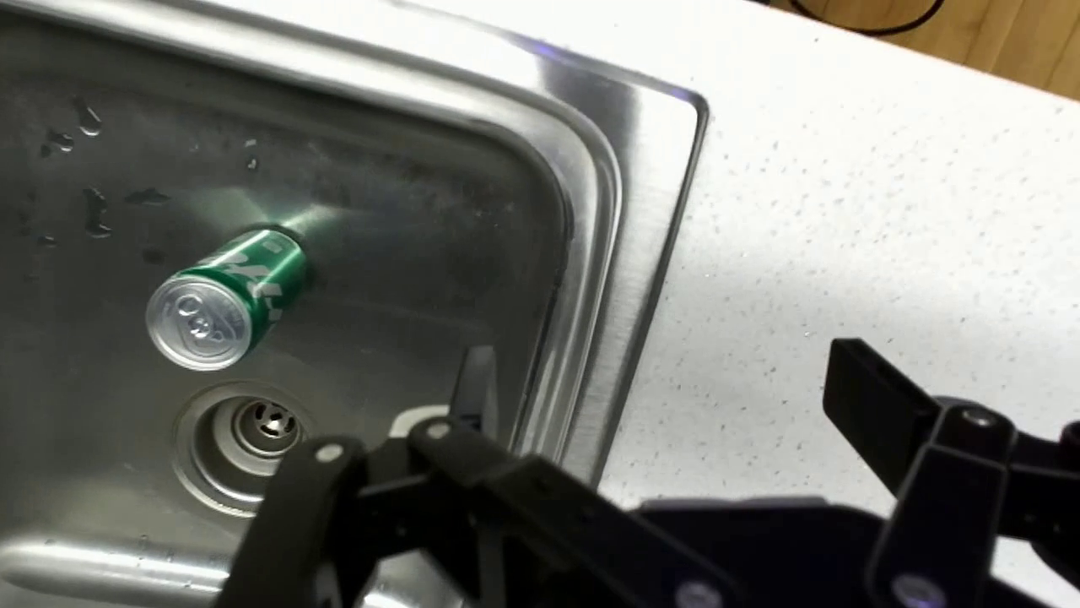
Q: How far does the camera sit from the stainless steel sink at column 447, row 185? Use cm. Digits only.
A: 41
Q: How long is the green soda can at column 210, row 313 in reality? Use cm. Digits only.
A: 11
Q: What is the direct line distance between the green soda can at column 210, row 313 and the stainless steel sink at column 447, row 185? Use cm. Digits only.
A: 17
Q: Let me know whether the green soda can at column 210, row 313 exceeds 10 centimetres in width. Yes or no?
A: No
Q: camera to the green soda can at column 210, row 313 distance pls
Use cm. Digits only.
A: 33
